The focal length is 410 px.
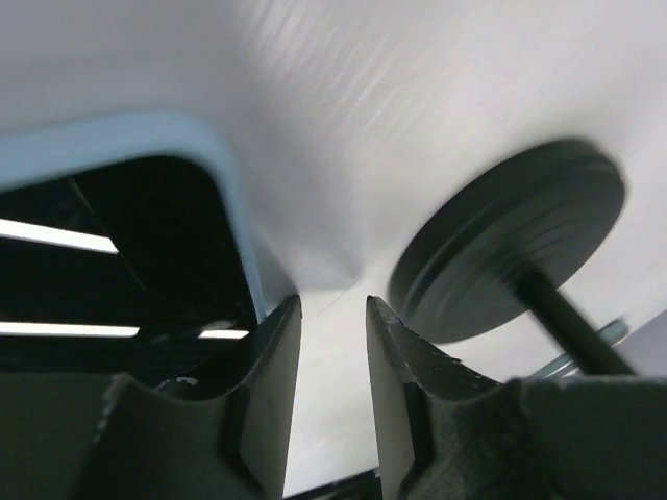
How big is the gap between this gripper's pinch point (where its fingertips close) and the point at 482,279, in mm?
58

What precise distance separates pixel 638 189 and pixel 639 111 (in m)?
0.069

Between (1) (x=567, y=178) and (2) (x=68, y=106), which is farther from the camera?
(1) (x=567, y=178)

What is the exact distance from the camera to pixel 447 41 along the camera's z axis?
94 mm

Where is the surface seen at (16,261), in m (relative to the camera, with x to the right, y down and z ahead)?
(-0.069, 0.001, 0.087)

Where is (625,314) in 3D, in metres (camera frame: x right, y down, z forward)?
(0.319, 0.063, 0.445)

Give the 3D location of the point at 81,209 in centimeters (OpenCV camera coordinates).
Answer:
(-5.3, -1.0, 8.5)

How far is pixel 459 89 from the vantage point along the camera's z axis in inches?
4.19

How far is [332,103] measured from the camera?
9.3cm

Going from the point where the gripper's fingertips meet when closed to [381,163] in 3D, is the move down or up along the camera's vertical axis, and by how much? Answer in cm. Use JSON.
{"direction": "up", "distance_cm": 4.3}

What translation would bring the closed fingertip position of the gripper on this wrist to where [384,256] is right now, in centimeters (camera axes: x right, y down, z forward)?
(1.9, -1.7, 0.0)

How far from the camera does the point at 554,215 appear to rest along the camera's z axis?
0.481 feet

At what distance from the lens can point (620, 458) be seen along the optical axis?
0.030 m

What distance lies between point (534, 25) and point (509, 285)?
98mm

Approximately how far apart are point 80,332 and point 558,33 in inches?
5.94

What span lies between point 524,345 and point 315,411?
202 millimetres

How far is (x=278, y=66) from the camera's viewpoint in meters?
0.081

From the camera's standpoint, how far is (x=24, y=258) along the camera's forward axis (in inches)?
3.45

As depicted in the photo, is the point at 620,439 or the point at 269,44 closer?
the point at 620,439

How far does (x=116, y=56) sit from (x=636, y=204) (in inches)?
9.87

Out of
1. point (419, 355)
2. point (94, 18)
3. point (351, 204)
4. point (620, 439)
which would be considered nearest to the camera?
point (620, 439)

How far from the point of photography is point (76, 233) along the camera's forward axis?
3.50 inches

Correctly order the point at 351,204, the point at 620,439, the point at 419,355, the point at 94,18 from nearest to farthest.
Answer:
the point at 620,439 < the point at 94,18 < the point at 419,355 < the point at 351,204

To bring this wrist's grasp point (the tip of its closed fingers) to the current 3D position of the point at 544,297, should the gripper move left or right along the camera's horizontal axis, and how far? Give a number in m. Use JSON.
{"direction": "right", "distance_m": 0.085}

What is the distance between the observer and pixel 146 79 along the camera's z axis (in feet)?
0.239

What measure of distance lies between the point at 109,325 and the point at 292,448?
0.655 feet

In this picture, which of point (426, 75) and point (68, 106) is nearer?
point (68, 106)
